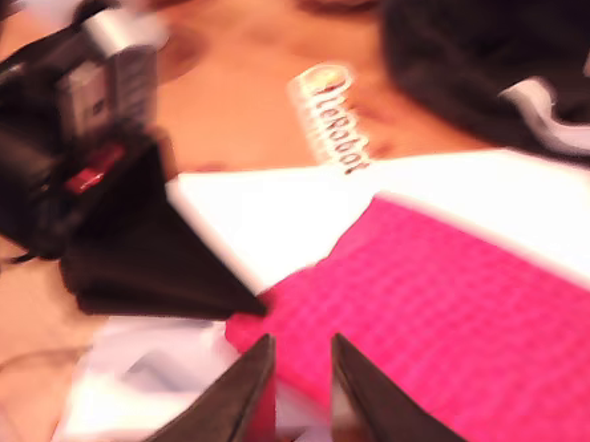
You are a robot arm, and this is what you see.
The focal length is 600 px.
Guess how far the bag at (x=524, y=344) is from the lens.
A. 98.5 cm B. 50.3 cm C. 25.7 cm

C

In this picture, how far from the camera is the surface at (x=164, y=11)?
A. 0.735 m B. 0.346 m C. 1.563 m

A

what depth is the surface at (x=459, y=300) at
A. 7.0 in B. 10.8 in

B

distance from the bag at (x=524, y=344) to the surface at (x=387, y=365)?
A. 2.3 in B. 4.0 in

A

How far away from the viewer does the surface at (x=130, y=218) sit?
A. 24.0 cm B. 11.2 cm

A

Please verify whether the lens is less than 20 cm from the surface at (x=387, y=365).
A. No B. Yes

A

